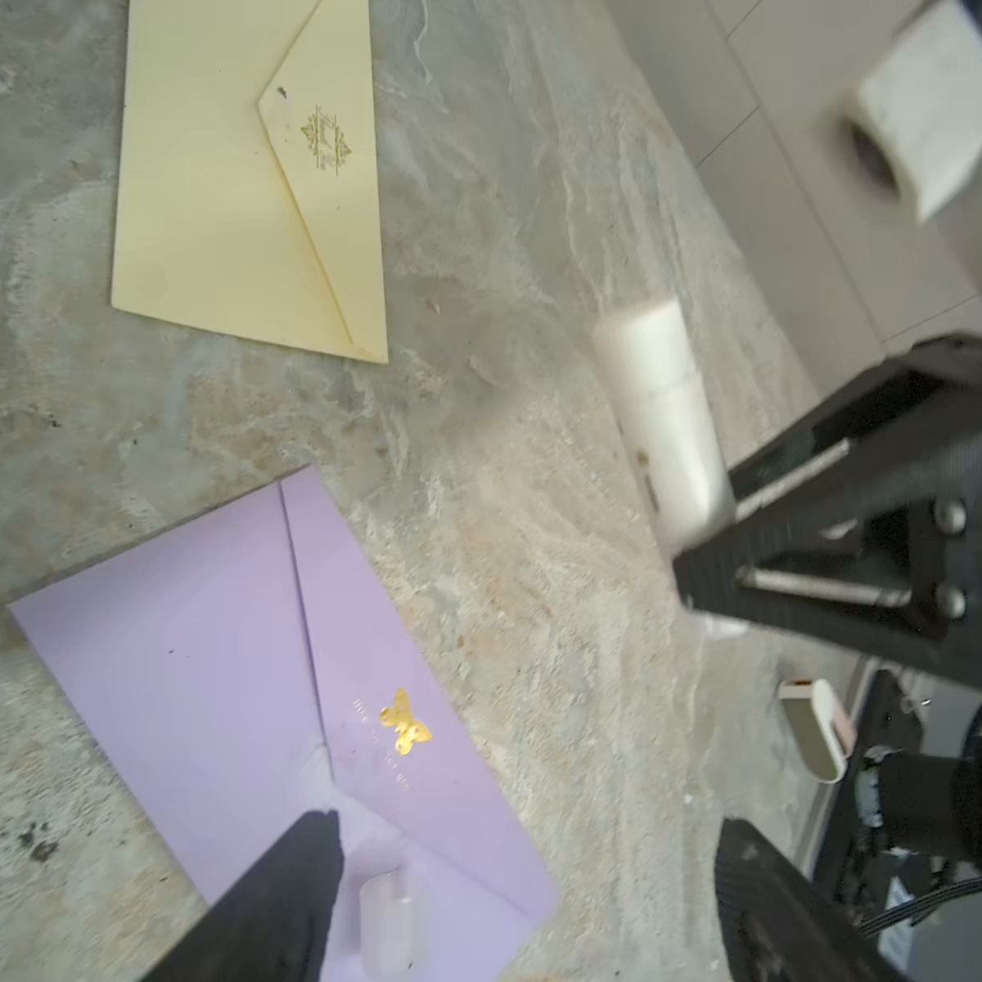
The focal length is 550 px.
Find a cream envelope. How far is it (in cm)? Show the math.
Position in the image: (248, 216)
Edges: (119, 180), (376, 180)
Size in pixels = 376 - 119 = 257 px
Actual size ≈ 11.5 cm
Distance from the camera = focal length · actual size / size in pixels = 550 · 11.5 / 257 = 24.6 cm
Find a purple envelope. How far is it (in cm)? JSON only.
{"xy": [226, 649], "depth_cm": 21.0}
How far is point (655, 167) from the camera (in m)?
0.46
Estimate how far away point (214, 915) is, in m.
0.07
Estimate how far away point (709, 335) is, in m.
0.46
